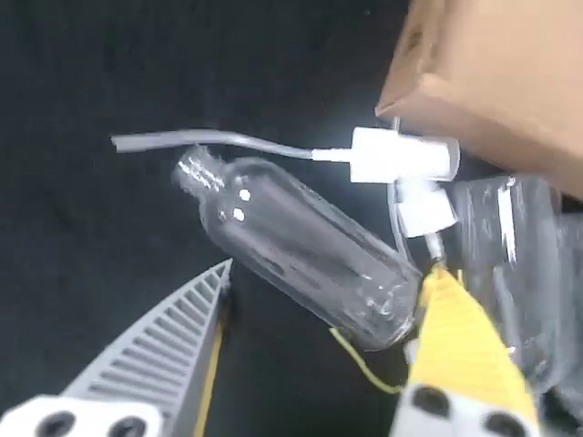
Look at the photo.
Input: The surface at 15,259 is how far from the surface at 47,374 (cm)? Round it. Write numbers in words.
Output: Six centimetres
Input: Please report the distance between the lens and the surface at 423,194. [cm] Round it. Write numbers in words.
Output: Twenty centimetres
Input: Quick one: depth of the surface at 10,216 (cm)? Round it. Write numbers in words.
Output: Twenty-one centimetres
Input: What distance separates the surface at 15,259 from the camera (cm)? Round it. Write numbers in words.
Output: Twenty-one centimetres
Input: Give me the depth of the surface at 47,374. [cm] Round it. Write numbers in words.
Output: Twenty-one centimetres
